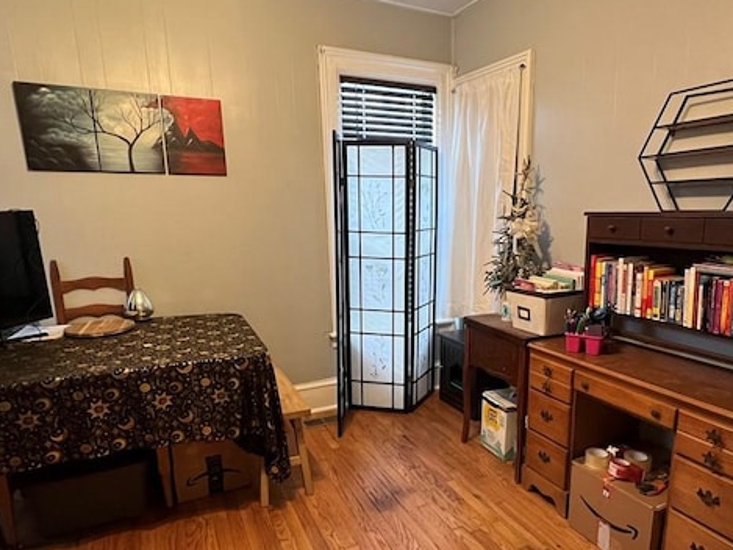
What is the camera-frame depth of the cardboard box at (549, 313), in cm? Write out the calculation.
Edges: (505, 303), (583, 303)
Physical size across the line of sight ≈ 38.0 cm
Apparent size = 583 - 505 = 78 px
Focal length ≈ 500 px
Distance = focal length * physical size / apparent size = 500 * 38.0 / 78 = 243.6 cm
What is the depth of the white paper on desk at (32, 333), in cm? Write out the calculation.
Edges: (9, 337), (64, 332)
Physical size across the line of sight ≈ 25.9 cm
Apparent size = sqrt((64 - 9)^2 + (337 - 332)^2) = 55 px
Distance = focal length * physical size / apparent size = 500 * 25.9 / 55 = 235.5 cm
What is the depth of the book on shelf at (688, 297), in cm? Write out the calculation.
Edges: (690, 267), (687, 327)
Physical size across the line of sight ≈ 23.5 cm
Apparent size = sqrt((690 - 687)^2 + (327 - 267)^2) = 60 px
Distance = focal length * physical size / apparent size = 500 * 23.5 / 60 = 195.8 cm
